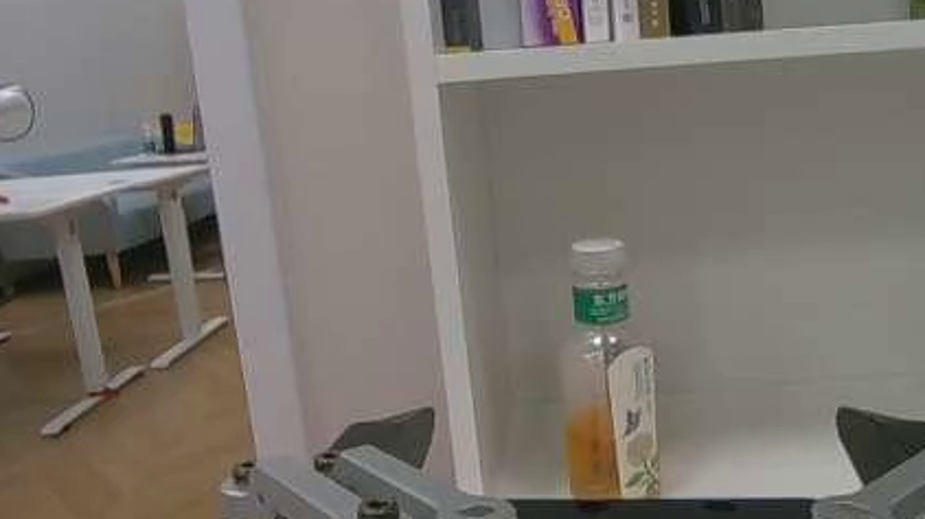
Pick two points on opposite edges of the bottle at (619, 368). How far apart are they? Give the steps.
Actual span ≈ 6.7 cm
Edges: (561, 371), (653, 367)
Apparent span = sqrt((653 - 561)^2 + (371 - 367)^2) = 92 px
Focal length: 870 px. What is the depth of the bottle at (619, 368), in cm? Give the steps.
Distance from the camera = focal length * actual span / apparent span = 870 * 6.7 / 92 = 63.4 cm
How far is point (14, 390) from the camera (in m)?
3.244
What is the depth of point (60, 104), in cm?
479.8
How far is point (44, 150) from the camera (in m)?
4.622
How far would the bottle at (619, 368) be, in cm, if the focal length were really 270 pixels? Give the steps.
Distance from the camera = focal length * actual span / apparent span = 270 * 6.7 / 92 = 19.7 cm
